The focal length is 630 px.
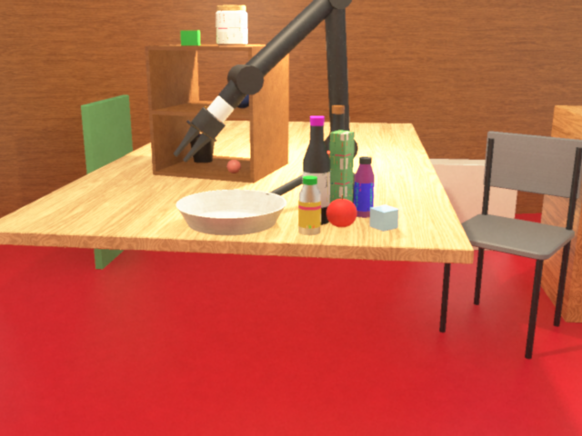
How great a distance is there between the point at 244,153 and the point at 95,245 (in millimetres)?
962

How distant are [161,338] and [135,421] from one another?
2.010ft

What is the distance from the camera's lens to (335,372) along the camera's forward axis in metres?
2.477

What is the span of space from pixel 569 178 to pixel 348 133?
172.0 cm

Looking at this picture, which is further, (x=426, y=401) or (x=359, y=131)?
(x=359, y=131)

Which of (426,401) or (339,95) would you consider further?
(426,401)

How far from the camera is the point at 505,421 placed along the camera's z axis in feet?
7.113

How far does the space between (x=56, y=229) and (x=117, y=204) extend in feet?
0.704

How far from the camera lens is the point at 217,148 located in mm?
2280

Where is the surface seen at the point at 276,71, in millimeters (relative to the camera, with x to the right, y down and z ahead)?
(-41, -428, 1837)

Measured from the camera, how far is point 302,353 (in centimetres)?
262.4

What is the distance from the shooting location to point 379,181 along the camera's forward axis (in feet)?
5.838

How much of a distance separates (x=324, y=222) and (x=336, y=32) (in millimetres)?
522

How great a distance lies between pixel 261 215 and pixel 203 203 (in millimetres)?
223

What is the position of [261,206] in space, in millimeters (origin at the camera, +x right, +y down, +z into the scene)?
(-68, -27, 1462)

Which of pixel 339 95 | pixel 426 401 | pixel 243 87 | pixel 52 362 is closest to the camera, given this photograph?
pixel 243 87

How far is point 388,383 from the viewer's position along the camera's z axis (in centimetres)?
240.2

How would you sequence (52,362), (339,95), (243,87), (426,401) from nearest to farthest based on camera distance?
(243,87) < (339,95) < (426,401) < (52,362)

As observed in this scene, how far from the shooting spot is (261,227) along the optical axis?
1.315 metres

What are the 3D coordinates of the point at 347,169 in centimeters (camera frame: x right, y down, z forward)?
(12.4, -10.7, 138.0)

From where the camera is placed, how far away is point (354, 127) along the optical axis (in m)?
2.787

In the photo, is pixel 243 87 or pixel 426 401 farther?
pixel 426 401

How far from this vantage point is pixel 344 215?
1.321m
